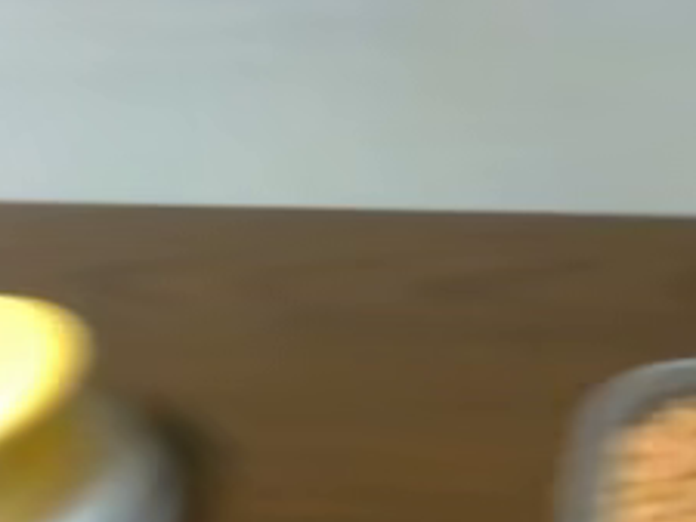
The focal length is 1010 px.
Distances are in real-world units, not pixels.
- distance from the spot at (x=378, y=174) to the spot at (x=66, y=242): 7.7 inches
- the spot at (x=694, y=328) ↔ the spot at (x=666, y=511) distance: 9.2 inches
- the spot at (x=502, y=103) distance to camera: 23.7 inches
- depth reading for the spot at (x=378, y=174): 25.3 inches
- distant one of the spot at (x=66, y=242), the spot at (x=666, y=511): the spot at (x=66, y=242)
